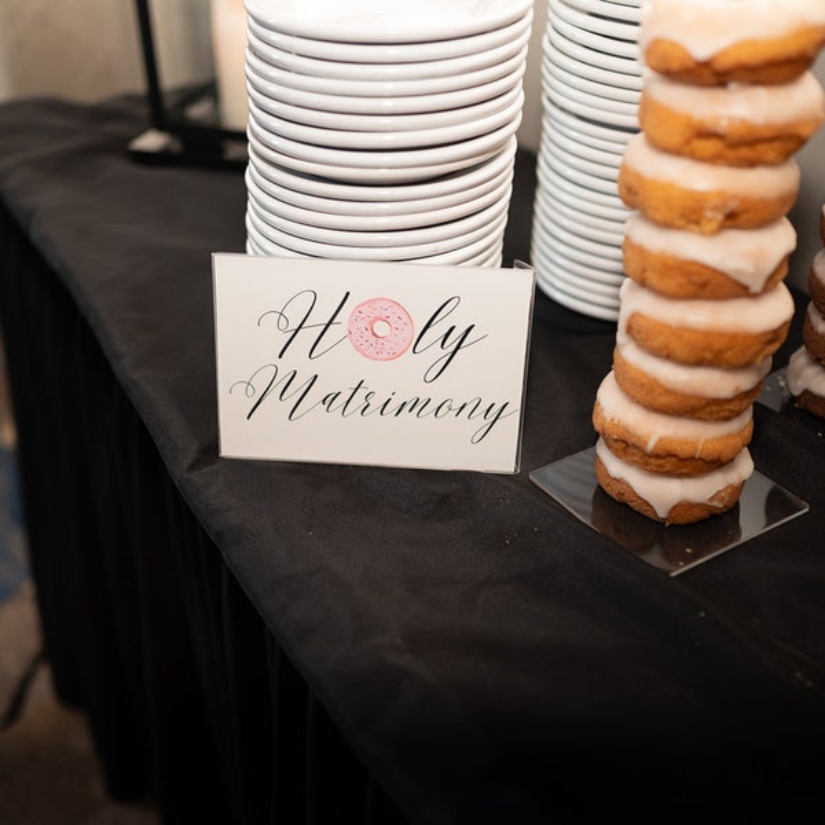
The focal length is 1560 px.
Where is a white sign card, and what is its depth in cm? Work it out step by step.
Position in the image: (370, 360)
Edges: (216, 347), (524, 374)
Size in pixels = sqrt((524 - 216)^2 + (374 - 347)^2) = 309 px
Real size: about 18.1 cm
Depth = focal length * real size / size in pixels = 1560 * 18.1 / 309 = 91.4 cm
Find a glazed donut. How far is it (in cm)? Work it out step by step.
Position in the image: (704, 190)
Edges: (618, 179), (795, 200)
Size in pixels = sqrt((795 - 618)^2 + (200 - 179)^2) = 178 px
Real size: about 9.1 cm
Depth = focal length * real size / size in pixels = 1560 * 9.1 / 178 = 79.8 cm
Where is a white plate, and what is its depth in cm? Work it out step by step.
Position in the image: (392, 48)
Edges: (249, 29), (530, 24)
Size in pixels = sqrt((530 - 249)^2 + (29 - 24)^2) = 281 px
Real size: about 15.9 cm
Depth = focal length * real size / size in pixels = 1560 * 15.9 / 281 = 88.3 cm
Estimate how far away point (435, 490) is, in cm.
92.7
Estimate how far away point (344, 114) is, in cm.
90.6
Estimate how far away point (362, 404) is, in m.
0.93
